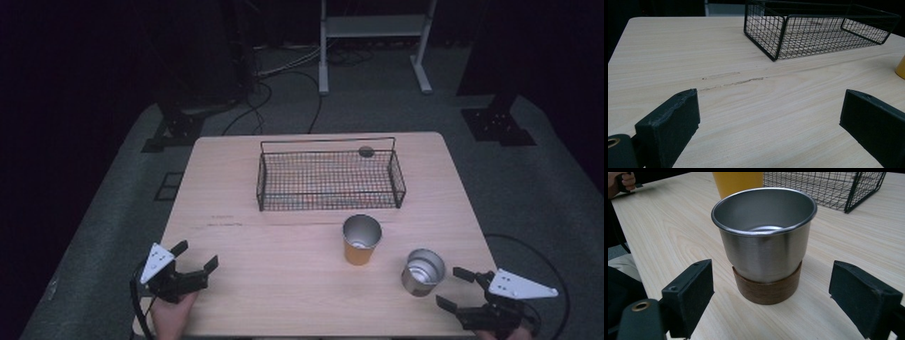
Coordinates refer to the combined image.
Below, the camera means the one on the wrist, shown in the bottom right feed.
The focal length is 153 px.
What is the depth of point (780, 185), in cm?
39.8
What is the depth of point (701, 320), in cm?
14.0
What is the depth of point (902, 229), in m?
0.215
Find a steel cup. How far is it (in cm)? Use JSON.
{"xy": [766, 242], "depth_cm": 9.4}
